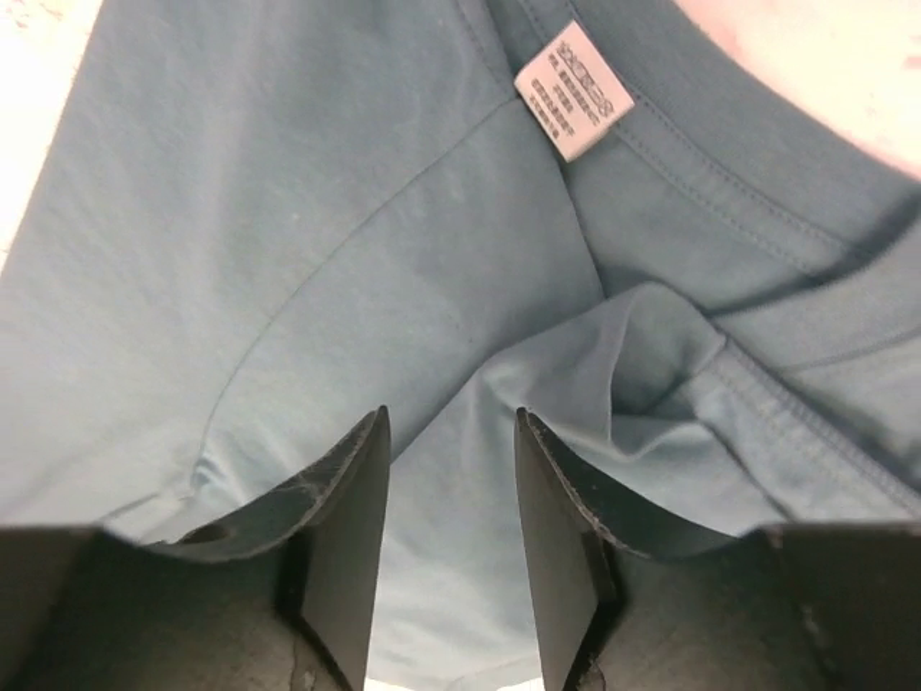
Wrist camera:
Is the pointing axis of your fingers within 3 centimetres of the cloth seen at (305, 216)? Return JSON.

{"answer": false}

